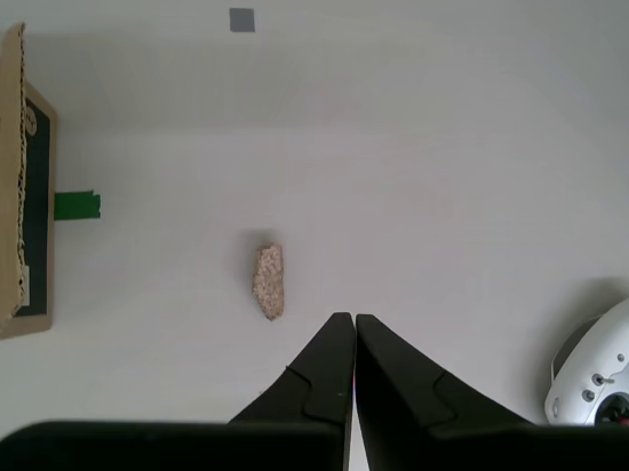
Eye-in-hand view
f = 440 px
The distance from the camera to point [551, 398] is 436 mm.
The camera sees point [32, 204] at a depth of 368 mm.
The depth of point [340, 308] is 430 mm.
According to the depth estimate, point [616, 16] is 528 mm from the camera.
